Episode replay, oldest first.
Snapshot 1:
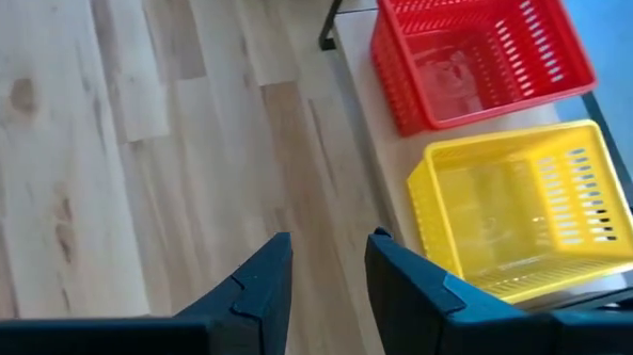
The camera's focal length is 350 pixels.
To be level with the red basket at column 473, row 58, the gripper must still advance 27.9 cm.
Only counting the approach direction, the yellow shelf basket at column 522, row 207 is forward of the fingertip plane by 20.2 cm.
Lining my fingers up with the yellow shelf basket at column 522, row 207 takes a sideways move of 20.0 cm right.
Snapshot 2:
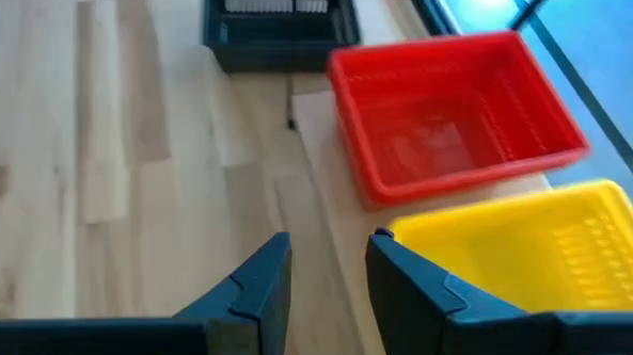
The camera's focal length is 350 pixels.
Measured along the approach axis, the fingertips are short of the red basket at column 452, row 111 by 23.1 cm.
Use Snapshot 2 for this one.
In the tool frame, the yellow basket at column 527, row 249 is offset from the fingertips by 16.8 cm right, 8.4 cm down and 13.8 cm forward.
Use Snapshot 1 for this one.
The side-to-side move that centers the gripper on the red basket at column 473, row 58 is 16.7 cm right.
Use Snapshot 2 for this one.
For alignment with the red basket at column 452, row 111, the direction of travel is right.
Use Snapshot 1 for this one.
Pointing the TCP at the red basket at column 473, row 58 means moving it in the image up.
